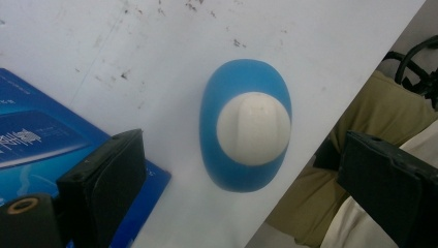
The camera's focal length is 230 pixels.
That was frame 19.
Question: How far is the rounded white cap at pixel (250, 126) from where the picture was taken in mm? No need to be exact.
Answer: 90mm

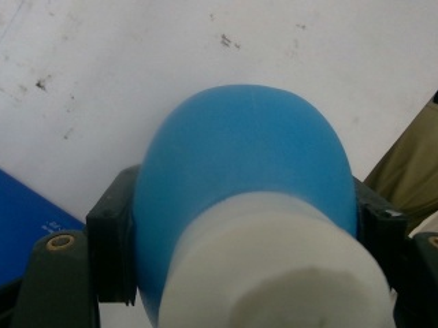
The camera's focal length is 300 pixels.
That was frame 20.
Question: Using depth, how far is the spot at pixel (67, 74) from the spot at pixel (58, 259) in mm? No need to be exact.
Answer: 197mm

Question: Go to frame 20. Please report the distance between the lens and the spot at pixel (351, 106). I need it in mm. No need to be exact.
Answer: 248mm

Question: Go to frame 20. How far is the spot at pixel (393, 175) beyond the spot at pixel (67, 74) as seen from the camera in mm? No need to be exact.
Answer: 186mm

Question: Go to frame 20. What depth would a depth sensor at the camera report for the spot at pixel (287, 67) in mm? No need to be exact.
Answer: 237mm

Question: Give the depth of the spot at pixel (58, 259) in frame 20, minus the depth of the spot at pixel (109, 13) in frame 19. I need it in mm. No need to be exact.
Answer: -205mm

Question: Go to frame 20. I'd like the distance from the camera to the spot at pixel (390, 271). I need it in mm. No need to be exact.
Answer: 81mm

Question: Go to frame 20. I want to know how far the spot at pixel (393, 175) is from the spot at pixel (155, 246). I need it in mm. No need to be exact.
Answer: 411mm

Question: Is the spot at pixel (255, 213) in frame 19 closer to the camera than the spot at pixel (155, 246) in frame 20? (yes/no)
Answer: no

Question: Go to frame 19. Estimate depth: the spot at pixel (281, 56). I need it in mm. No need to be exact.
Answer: 278mm

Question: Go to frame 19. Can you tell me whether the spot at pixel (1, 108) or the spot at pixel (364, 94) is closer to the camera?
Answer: the spot at pixel (1, 108)

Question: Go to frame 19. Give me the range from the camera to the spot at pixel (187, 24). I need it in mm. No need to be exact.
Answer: 271mm

